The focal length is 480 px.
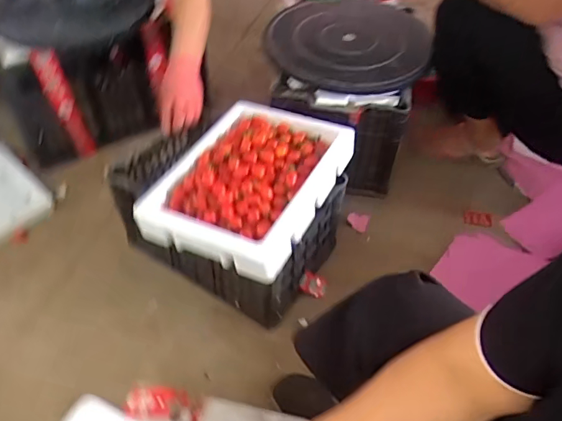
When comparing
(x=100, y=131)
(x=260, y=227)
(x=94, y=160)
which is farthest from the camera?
(x=100, y=131)

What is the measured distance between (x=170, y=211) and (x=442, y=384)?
1.635 feet

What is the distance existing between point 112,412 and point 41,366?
465 mm

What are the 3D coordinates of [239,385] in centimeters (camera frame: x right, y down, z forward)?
(-7.7, 32.8, 89.8)

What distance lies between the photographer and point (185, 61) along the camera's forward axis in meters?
1.017

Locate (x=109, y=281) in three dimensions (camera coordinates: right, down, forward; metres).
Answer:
(-0.355, 0.147, 0.993)

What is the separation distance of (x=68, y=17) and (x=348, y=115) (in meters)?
0.624

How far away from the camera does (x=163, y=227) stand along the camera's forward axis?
2.567 ft

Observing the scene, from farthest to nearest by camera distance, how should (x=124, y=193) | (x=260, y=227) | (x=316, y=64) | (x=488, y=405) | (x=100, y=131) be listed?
(x=100, y=131) > (x=316, y=64) > (x=124, y=193) > (x=260, y=227) > (x=488, y=405)

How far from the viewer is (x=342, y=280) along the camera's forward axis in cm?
104.4

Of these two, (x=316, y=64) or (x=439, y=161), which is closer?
(x=316, y=64)

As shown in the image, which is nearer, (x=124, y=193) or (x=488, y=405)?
(x=488, y=405)

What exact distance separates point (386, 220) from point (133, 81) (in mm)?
678

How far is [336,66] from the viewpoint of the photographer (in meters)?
1.011

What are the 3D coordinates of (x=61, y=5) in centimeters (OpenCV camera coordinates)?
(-45.8, -42.8, 100.7)

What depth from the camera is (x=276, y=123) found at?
942mm

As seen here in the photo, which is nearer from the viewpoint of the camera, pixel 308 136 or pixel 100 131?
pixel 308 136

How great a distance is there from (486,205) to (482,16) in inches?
18.01

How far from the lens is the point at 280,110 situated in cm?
94.4

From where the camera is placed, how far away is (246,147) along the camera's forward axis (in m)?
0.886

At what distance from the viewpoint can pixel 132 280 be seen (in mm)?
999

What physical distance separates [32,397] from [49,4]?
0.782 meters

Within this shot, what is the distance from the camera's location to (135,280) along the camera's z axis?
3.275 ft
